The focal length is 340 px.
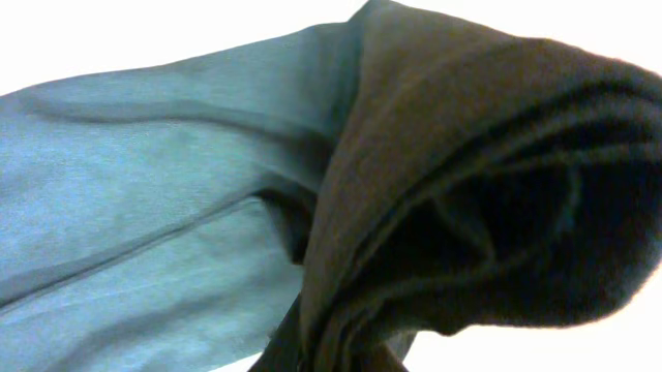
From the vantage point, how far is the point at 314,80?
141 millimetres

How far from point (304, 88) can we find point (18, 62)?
13.6 cm

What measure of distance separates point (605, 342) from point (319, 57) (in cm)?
22.0

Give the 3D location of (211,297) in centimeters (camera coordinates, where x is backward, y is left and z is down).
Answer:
(-18.1, 6.3, 6.1)

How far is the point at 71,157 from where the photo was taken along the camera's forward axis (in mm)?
145

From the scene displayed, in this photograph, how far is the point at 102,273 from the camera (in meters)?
0.167

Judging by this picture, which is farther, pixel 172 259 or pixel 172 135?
pixel 172 259

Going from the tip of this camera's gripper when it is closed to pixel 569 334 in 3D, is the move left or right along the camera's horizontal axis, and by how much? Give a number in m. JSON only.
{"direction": "right", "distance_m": 0.137}

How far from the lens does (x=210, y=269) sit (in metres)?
0.177

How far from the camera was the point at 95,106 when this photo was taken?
0.139m

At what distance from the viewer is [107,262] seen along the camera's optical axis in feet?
0.543

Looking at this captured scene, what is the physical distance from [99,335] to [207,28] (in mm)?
170

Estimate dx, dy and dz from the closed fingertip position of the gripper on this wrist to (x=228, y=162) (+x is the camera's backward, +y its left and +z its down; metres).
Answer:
(-0.060, 0.046, -0.045)

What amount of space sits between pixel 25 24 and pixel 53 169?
67 mm

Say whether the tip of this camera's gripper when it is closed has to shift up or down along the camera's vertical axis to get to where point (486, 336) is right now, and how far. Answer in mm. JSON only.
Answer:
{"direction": "down", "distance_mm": 52}

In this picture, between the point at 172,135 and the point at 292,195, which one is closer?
the point at 172,135

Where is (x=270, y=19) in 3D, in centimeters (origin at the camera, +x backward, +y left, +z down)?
(-14.5, 2.5, -7.2)

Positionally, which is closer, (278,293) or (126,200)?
(126,200)

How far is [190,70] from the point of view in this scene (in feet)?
0.461

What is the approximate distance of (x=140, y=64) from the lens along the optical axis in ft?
0.503

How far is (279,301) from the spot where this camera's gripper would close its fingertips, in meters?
0.096

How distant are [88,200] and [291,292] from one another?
10.7cm

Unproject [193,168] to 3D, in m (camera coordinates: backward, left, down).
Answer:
(-0.154, 0.062, -0.007)

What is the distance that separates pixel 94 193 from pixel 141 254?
0.037 metres

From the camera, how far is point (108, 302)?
0.174 meters
